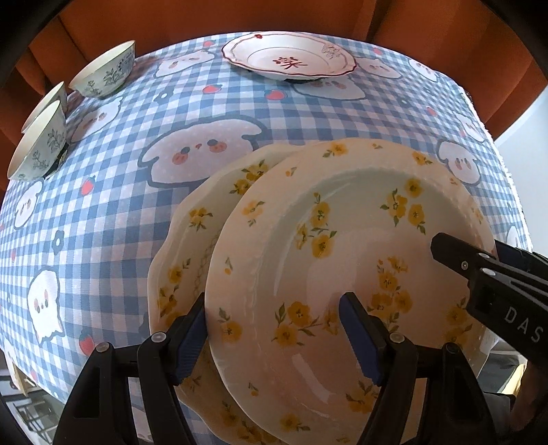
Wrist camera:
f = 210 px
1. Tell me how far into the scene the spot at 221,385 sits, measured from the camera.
Roughly 11 centimetres from the viewpoint.
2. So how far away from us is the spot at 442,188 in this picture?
About 11 centimetres.
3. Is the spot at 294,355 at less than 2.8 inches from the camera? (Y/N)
N
